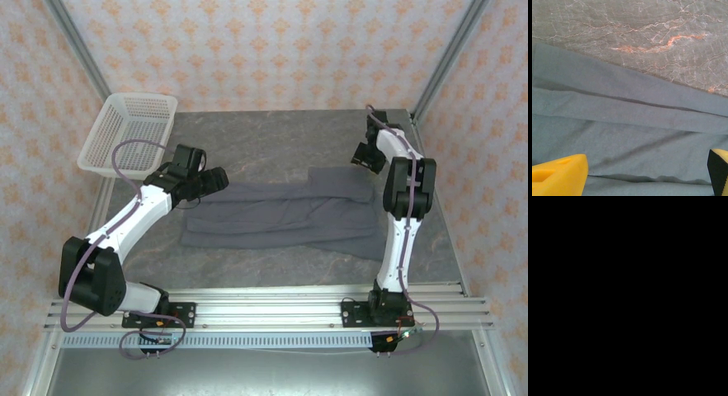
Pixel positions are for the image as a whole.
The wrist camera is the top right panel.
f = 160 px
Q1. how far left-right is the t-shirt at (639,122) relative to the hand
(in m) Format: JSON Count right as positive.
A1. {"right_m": -0.011}

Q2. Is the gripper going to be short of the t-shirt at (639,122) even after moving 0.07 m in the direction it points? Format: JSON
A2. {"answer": true}

